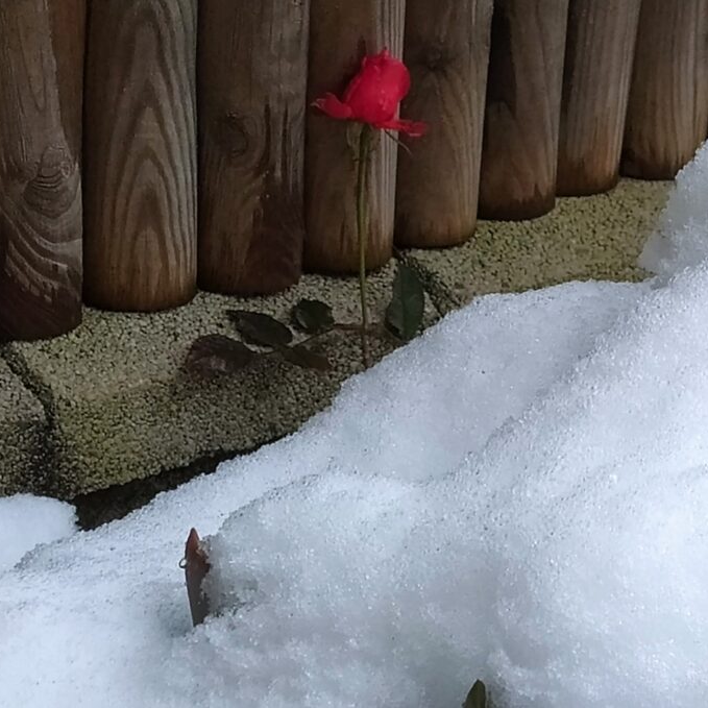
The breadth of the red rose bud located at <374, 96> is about 0.06 m.
